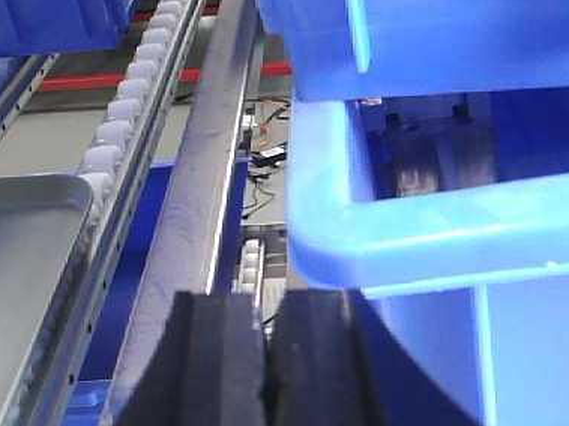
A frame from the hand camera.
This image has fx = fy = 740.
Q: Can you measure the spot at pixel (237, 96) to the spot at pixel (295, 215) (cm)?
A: 37 cm
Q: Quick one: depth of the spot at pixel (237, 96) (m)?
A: 0.55 m
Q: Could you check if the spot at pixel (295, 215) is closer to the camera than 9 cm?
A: Nope
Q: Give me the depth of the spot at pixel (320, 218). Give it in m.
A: 0.19 m
